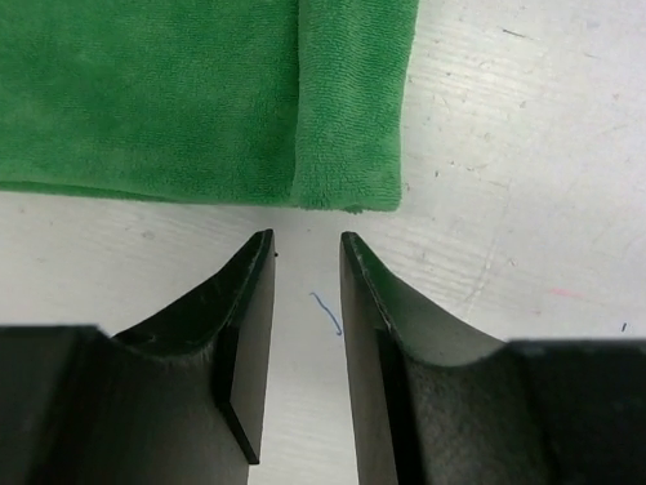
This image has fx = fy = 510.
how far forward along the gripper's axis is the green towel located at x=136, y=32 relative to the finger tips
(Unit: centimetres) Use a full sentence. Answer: Along where the gripper points, the separation between its tips and the green towel is 9.1 centimeters.
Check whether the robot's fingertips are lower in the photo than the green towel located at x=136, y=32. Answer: Yes.
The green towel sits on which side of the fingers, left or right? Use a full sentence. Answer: In the photo, the green towel is found to the left of the gripper.
